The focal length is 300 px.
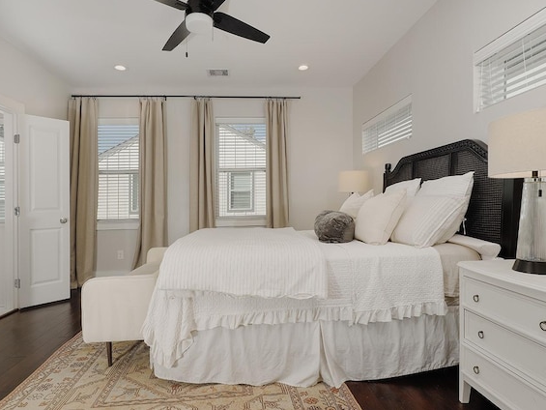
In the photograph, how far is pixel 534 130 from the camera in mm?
1299

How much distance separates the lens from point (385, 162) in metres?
3.63

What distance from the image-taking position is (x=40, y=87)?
11.6 ft

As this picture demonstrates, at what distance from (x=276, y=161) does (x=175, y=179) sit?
4.94ft

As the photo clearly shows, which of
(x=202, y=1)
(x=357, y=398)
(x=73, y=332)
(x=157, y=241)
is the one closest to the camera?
(x=357, y=398)

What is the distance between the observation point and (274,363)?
180 cm

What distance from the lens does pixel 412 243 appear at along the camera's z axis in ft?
6.33

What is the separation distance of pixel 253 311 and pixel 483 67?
7.66ft

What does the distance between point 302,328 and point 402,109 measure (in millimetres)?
2589

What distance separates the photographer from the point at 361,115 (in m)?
4.21

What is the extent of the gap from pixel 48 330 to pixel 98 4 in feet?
9.37

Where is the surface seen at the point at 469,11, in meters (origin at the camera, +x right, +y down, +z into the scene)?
(1.46, -1.44, 2.24)

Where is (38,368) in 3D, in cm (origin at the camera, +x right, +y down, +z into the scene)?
(-158, 110, 198)

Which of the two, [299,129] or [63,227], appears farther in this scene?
[299,129]

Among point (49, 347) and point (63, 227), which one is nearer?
point (49, 347)

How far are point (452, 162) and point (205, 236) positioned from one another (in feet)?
6.58

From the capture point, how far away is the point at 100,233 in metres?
4.23

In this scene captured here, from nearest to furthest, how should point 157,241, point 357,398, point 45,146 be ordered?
point 357,398
point 45,146
point 157,241

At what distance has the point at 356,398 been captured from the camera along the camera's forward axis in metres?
1.68

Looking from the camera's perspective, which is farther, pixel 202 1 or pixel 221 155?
pixel 221 155

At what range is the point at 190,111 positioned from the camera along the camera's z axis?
4.34 metres

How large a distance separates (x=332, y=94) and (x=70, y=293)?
448 cm

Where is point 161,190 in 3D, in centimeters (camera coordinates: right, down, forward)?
(-157, -21, 419)
